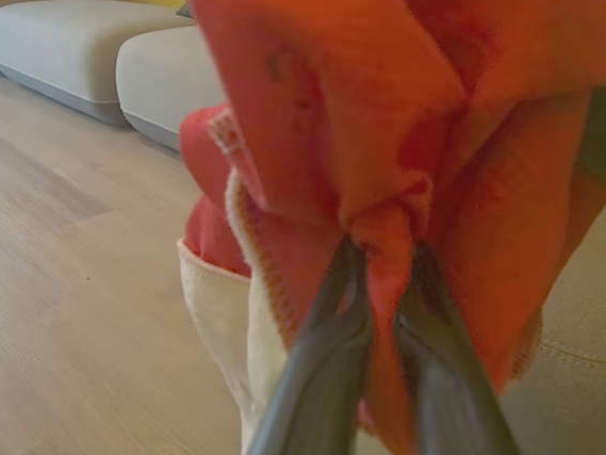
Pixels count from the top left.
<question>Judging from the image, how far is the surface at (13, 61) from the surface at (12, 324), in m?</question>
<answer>1.663</answer>
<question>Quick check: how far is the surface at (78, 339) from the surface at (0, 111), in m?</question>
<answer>1.506</answer>
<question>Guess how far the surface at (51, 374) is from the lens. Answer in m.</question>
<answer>0.885</answer>
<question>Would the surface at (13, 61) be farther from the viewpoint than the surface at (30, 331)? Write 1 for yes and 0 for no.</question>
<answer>1</answer>
